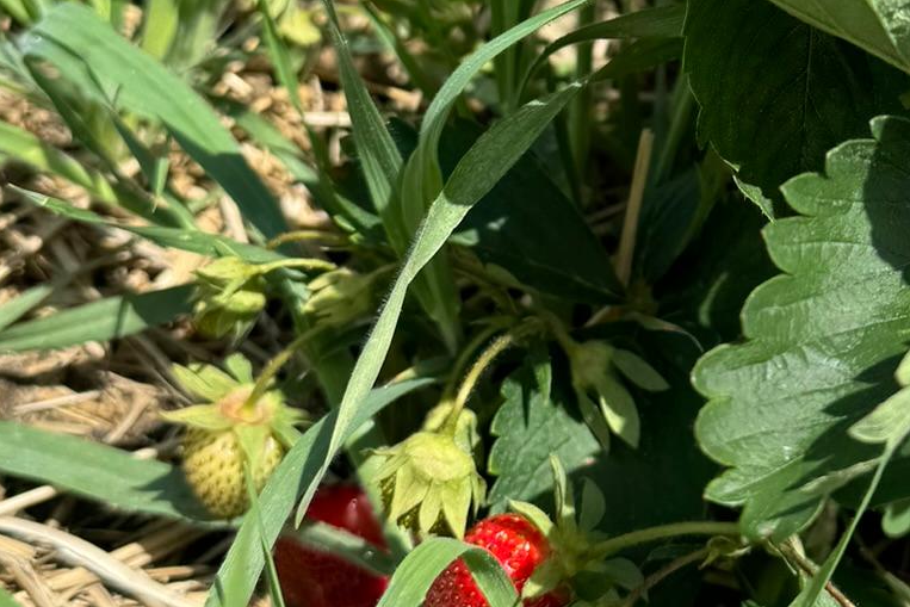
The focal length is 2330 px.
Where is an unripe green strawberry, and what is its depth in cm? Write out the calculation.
Location: (230, 435)
Edge pixels: (230, 361), (233, 518)
Apparent size = √((233 - 230)² + (518 - 361)²) = 157 px
Physical size ≈ 2.6 cm
Depth = focal length × physical size / apparent size = 2330 × 2.6 / 157 = 38.6 cm
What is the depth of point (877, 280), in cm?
32.4
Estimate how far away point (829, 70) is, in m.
0.360
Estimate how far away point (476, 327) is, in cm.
41.4
